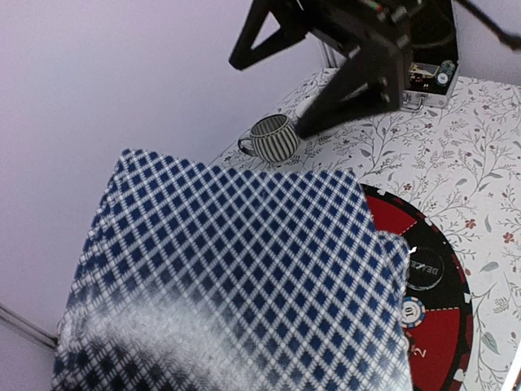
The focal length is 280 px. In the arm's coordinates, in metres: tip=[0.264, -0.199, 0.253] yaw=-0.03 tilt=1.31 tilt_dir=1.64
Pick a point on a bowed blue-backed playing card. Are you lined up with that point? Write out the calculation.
Bowed blue-backed playing card: pixel (223, 278)
Spot straight below the gripper: (258, 332)
Error right in the image ≈ 0.013 m, ignoring height (the point only appears left of the landing spot because of the viewpoint)
Error up in the image ≈ -0.009 m, ignoring height (the point only appears above the landing spot because of the viewpoint)
Image right, in the arm's axes = (cos(yaw), sin(yaw)) = (cos(-0.03), sin(-0.03)) = (1.000, -0.030)
Image up, in the arm's axes = (-sin(yaw), cos(yaw)) = (0.030, 1.000)
Move = error right * image right + error up * image up = 0.013 * (1.000, -0.030) + (-0.009) * (0.030, 1.000) = (0.013, -0.009) m
Goal = tip + move = (0.264, -0.199) + (0.013, -0.009) = (0.277, -0.208) m
Length of the move = sqrt(0.013^2 + (-0.009)^2) = 0.016 m
Lined up (within 0.02 m)? 0.016 < 0.02, so yes
